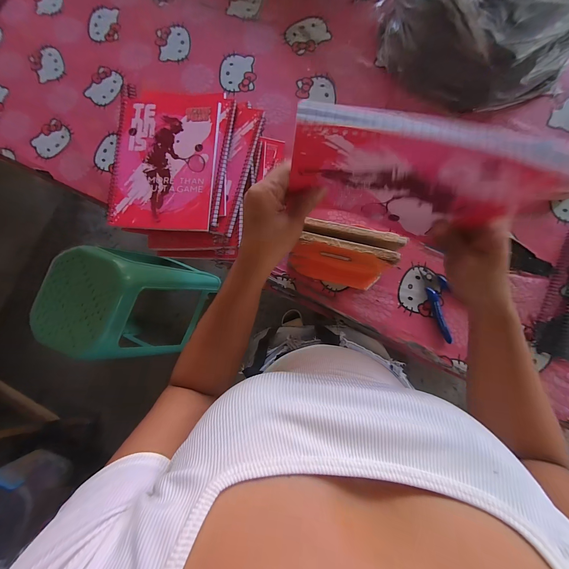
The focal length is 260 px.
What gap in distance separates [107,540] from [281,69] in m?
0.663

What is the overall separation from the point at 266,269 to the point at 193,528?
0.641ft

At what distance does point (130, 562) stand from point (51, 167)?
26.16 inches

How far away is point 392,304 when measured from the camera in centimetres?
43.1

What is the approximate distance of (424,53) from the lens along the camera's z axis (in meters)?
0.422

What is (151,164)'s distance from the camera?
0.376m

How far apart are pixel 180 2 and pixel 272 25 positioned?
20.9 cm

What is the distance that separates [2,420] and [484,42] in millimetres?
1887

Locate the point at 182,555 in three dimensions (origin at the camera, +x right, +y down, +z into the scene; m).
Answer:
(-0.048, 0.129, 0.121)

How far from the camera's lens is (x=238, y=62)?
0.504m

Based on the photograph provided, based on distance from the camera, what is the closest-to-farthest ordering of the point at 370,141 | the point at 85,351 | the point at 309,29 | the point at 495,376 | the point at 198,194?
the point at 370,141 → the point at 495,376 → the point at 198,194 → the point at 309,29 → the point at 85,351

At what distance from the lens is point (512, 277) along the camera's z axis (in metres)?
0.420

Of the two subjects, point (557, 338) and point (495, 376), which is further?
point (557, 338)

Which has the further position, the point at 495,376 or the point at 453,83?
the point at 453,83

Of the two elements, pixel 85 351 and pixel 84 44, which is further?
pixel 85 351

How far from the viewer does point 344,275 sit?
0.438 metres

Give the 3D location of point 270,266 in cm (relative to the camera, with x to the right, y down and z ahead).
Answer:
(-1.4, -1.9, 26.3)

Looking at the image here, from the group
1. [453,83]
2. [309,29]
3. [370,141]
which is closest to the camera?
[370,141]

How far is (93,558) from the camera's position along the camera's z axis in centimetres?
12.6

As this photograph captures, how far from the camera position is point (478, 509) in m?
0.140

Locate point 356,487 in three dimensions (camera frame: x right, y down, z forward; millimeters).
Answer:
(42, 119, 149)

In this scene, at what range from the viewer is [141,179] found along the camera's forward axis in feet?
1.229

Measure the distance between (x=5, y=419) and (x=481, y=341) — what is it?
5.565 feet
